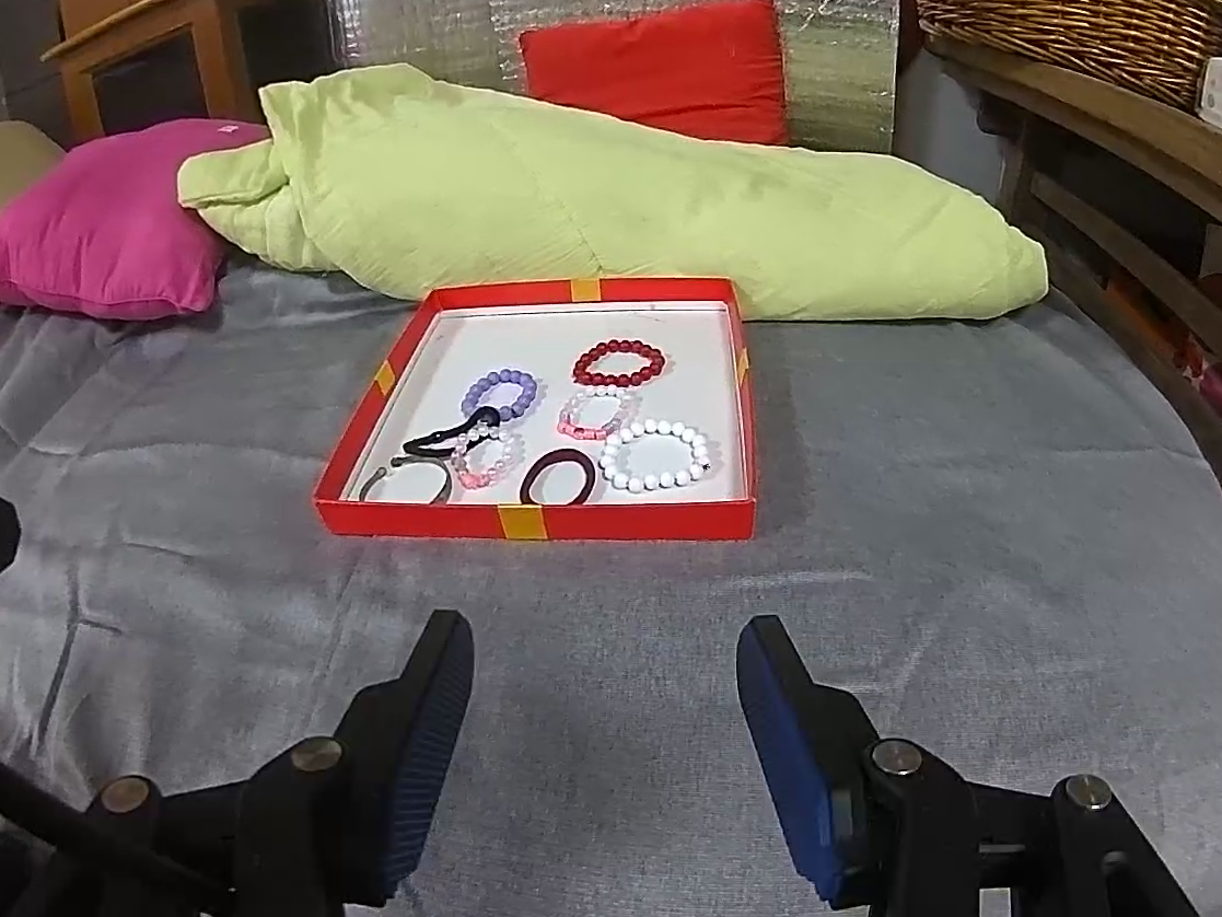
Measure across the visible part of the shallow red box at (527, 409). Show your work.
Physical span ≈ 28.2 cm
Endpoints: (356, 409), (752, 409)
Span in the image = 752 - 356 = 396 px
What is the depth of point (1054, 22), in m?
0.499
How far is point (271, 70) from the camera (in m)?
0.940
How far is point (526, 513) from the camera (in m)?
0.374
